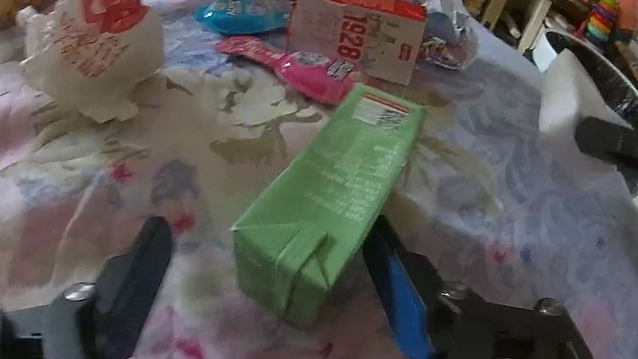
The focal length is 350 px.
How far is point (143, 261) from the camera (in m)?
0.086
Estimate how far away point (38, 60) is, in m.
0.137
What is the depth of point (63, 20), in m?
0.137
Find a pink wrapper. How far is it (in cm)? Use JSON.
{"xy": [297, 67], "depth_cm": 19.0}
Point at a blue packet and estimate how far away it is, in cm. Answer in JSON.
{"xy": [240, 12], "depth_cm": 23.3}
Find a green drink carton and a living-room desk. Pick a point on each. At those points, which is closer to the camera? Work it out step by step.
Green drink carton: pixel (332, 197), depth: about 10.1 cm
Living-room desk: pixel (549, 197), depth: about 15.9 cm
Compare the depths: 10.1 < 15.9
Answer: green drink carton
